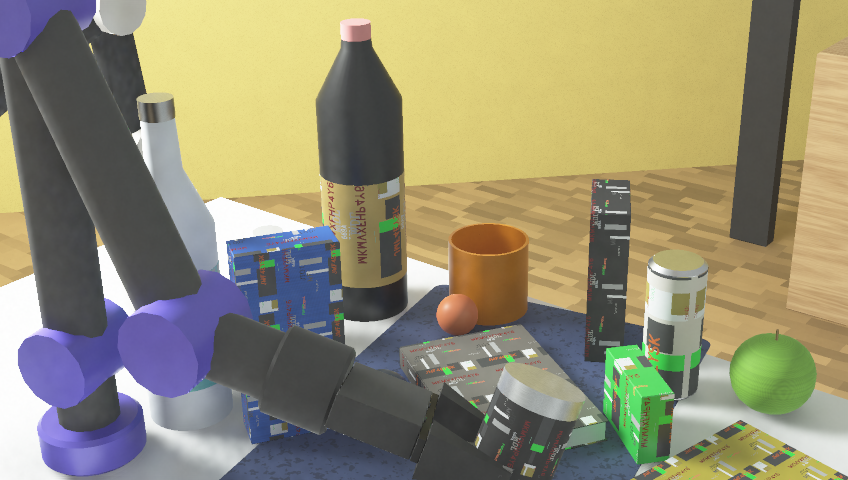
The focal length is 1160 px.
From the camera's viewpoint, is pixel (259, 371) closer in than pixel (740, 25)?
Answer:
yes
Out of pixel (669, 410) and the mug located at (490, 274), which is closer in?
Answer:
pixel (669, 410)
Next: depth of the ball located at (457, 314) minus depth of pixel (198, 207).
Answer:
182 millimetres
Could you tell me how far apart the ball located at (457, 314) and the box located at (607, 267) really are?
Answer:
166 millimetres
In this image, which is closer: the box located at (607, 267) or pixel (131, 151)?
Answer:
pixel (131, 151)
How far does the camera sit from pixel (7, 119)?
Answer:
3229 millimetres
